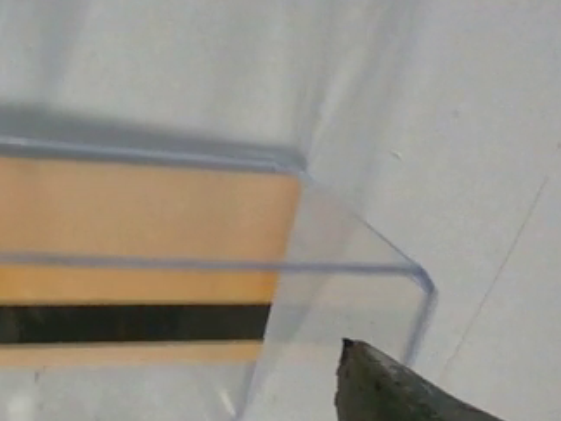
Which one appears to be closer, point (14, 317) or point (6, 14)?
point (6, 14)

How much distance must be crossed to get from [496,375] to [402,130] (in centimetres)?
10.0

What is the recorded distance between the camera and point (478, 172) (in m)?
0.224

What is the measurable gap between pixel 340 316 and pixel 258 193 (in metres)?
0.050

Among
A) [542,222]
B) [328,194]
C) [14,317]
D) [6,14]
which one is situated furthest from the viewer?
[542,222]

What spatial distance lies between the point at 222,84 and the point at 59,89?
0.129 ft

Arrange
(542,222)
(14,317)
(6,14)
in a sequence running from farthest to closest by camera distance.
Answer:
1. (542,222)
2. (14,317)
3. (6,14)

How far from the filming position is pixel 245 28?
18.1 centimetres

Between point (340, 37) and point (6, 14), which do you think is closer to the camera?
point (6, 14)

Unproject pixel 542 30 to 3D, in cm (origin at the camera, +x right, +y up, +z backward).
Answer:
(6.8, 4.7, -21.3)

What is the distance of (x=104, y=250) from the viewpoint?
0.616 feet

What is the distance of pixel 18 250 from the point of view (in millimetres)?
178

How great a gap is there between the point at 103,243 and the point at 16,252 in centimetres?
2.2

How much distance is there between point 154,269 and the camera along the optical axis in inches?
7.69

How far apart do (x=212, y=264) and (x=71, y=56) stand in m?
0.067

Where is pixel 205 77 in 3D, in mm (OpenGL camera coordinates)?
(-19, 32, -182)

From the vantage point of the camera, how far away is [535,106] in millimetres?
222

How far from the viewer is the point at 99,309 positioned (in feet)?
0.633

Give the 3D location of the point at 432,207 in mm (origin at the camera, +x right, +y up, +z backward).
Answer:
(42, 0, -222)

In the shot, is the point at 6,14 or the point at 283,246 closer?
the point at 6,14

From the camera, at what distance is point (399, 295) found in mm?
230

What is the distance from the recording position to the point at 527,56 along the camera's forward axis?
0.703 feet

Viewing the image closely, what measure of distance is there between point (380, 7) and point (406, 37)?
1.1 cm
